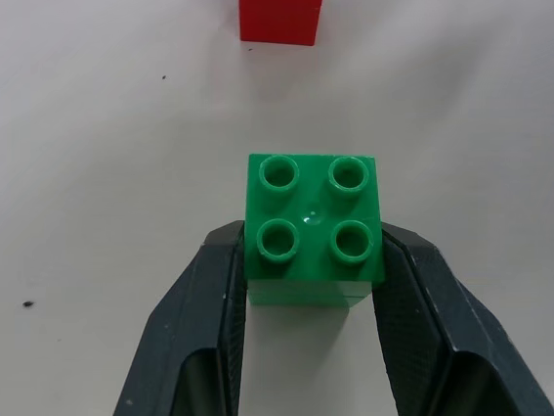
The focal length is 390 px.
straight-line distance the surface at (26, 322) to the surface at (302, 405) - 86 mm.
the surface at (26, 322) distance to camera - 116 mm.
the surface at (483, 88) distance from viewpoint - 146 mm.
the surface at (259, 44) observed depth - 158 mm.
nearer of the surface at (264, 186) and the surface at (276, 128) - The surface at (264, 186).
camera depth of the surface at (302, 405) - 90 mm.
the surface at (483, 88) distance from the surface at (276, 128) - 81 mm.
